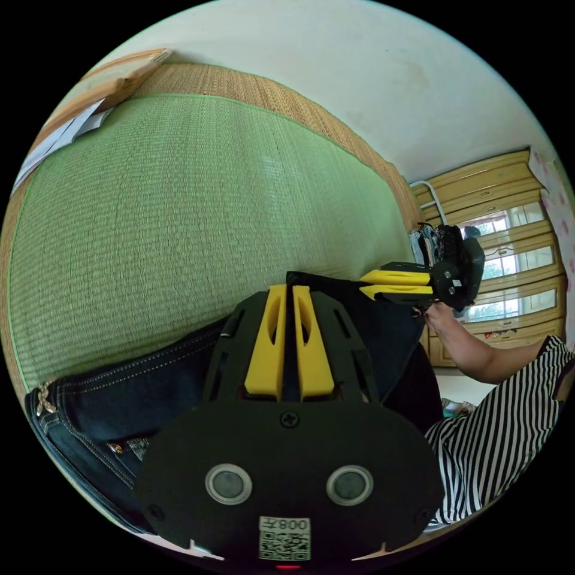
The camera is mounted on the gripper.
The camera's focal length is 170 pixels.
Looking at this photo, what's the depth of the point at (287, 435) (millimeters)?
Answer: The depth is 43 mm.
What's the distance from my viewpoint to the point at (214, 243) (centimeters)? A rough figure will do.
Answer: That's 20 cm.
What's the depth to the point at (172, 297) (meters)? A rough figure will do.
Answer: Roughly 0.17 m.
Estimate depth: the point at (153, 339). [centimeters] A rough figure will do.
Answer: That's 15 cm.
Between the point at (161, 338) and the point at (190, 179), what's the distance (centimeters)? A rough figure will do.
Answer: Just about 22 cm.
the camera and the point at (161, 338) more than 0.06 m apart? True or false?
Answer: True
